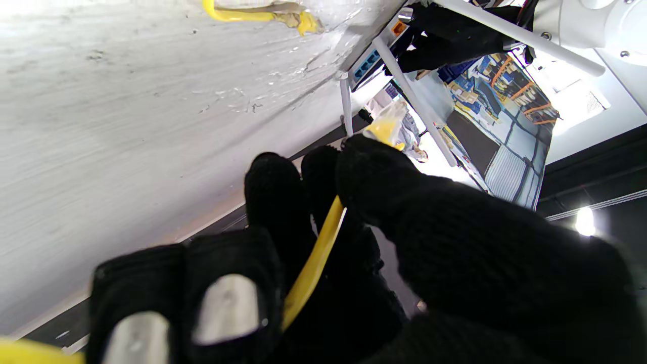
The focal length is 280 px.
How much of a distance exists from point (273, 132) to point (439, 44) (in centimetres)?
26.0

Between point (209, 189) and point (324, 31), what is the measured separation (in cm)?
30.4

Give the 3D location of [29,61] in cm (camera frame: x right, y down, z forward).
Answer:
(-11.6, -4.8, 10.7)

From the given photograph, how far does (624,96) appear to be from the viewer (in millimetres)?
3096

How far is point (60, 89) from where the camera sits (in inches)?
4.99

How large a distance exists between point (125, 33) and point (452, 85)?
2.33m

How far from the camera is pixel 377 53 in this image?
1.274ft

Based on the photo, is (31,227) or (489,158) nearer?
(31,227)

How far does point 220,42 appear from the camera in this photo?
17.6 cm

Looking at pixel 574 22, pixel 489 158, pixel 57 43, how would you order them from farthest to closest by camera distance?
pixel 489 158 > pixel 574 22 > pixel 57 43

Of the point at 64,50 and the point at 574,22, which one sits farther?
the point at 574,22

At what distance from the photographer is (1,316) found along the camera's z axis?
285 millimetres

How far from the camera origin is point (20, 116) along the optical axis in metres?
0.12

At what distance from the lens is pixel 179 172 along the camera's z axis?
0.998 feet

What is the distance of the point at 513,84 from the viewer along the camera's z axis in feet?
8.72

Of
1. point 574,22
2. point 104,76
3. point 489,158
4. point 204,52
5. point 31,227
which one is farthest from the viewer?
point 489,158

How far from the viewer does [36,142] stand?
5.57 inches

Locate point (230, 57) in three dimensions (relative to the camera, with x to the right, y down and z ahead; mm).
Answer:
(-63, -90, 197)

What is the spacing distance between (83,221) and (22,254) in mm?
45

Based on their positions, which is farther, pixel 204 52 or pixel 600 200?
pixel 600 200

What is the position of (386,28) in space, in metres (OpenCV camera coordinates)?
(0.089, -0.204, 0.363)

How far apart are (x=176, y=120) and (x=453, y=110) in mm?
2019

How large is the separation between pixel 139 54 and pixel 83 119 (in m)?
0.05
